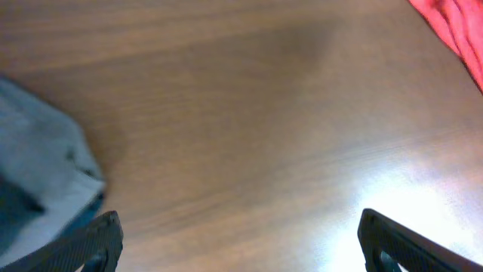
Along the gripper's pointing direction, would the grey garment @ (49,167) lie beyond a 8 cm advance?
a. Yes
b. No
a

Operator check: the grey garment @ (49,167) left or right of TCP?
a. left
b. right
a

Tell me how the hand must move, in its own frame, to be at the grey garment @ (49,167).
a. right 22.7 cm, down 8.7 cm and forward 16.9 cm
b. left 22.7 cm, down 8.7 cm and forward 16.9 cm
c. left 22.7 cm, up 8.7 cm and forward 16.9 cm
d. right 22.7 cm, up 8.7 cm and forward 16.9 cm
b

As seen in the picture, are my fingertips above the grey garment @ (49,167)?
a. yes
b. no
b

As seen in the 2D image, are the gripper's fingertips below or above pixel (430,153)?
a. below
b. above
a

